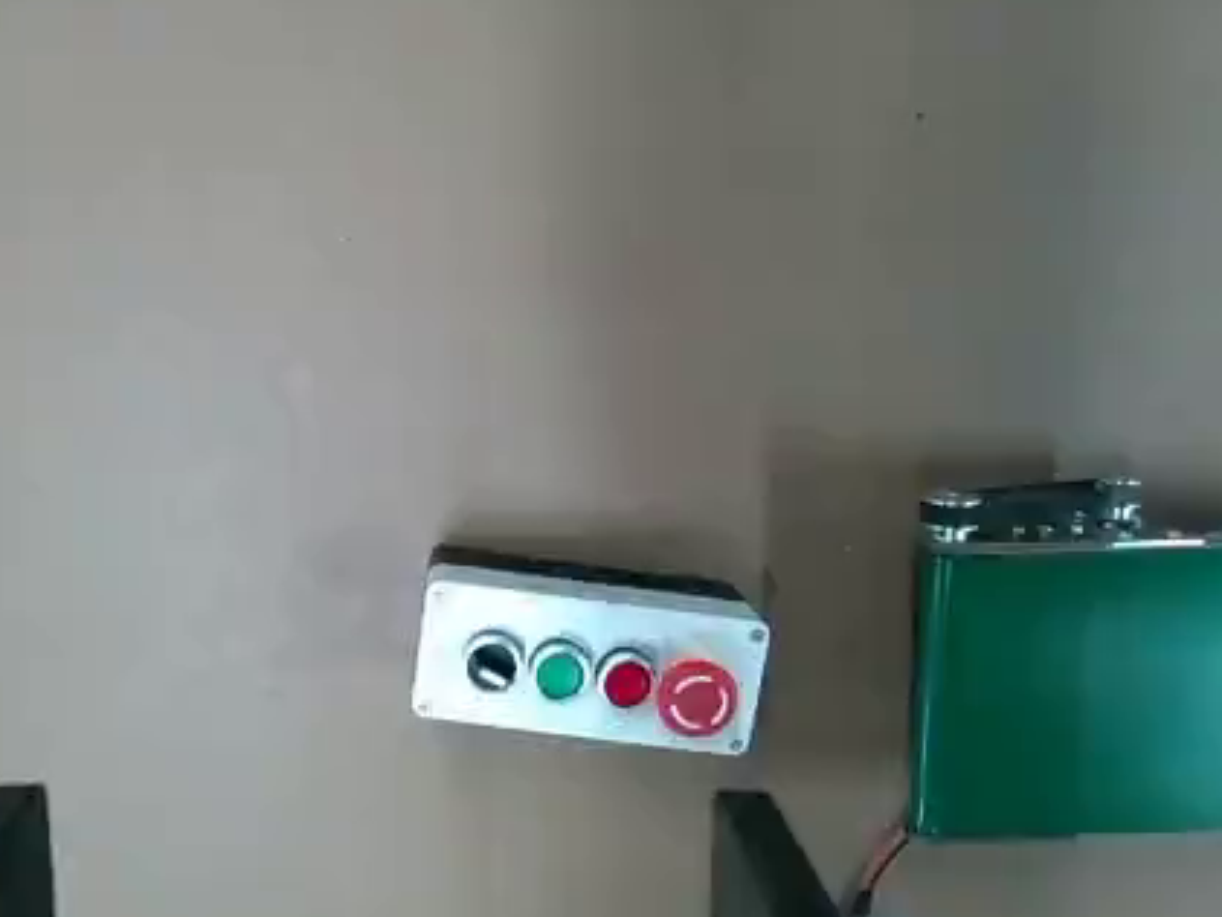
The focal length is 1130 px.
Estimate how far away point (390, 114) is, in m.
0.575
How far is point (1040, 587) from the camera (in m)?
0.554
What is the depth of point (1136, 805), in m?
0.574
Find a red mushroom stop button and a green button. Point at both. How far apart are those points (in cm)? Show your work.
Red mushroom stop button: pixel (698, 695), depth ~ 53.9 cm
Green button: pixel (555, 671), depth ~ 54.6 cm
Gap in the image plane ~ 6.8 cm
Depth gap = 54.6 - 53.9 = 0.7 cm
Total distance = sqrt(gap in the image plane**2 + depth gap**2) = sqrt(6.8**2 + 0.7**2) = 6.8 cm
